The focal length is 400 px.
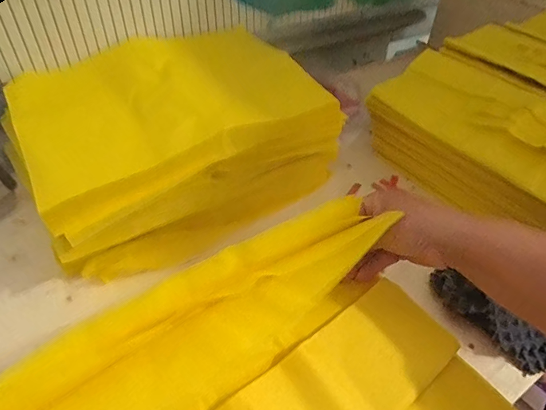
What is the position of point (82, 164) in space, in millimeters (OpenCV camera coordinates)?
(-192, -40, 420)

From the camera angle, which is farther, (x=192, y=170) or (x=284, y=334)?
(x=192, y=170)

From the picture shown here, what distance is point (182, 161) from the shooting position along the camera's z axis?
44.1 centimetres

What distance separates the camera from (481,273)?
0.31 m

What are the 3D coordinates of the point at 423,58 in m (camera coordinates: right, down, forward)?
(0.228, -0.221, 0.605)

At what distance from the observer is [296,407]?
0.953 ft

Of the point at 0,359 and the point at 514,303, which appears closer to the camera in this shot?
the point at 514,303

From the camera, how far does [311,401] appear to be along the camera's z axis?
29.5 centimetres

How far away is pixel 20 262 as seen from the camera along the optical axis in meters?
0.51

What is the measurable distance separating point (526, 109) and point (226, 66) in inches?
15.02

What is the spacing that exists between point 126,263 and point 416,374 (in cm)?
34.9

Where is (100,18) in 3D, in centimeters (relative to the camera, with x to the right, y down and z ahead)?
(-23.7, -25.7, 57.6)

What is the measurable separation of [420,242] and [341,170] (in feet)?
1.06

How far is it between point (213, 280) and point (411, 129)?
0.37 m

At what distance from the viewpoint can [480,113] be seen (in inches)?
19.65

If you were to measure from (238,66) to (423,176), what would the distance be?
30.6 centimetres

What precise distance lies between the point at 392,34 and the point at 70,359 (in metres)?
1.00

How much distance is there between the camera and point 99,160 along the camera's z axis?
427 mm

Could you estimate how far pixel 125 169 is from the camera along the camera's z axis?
421mm

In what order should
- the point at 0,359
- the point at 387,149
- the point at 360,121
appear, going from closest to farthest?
the point at 0,359, the point at 387,149, the point at 360,121

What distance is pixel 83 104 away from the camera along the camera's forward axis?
501mm

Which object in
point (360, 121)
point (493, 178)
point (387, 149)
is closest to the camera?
point (493, 178)

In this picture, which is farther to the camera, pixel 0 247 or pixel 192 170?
pixel 0 247
